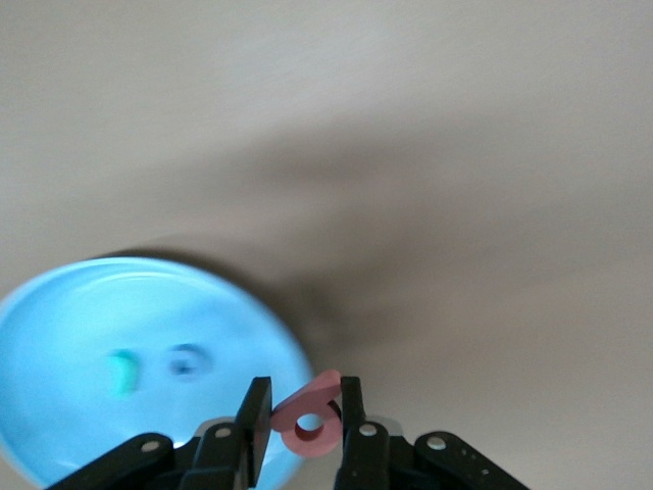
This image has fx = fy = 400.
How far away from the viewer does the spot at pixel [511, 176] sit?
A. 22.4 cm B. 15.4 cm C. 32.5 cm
A
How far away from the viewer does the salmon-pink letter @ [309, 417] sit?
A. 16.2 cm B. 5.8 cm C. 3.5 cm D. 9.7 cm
A
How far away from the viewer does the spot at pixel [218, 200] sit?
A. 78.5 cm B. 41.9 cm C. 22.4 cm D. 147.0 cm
C
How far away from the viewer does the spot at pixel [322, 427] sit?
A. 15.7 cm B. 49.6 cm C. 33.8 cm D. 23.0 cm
A
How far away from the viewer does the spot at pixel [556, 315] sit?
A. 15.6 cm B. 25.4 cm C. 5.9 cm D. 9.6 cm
B
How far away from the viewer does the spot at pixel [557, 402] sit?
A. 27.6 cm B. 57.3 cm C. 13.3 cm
A
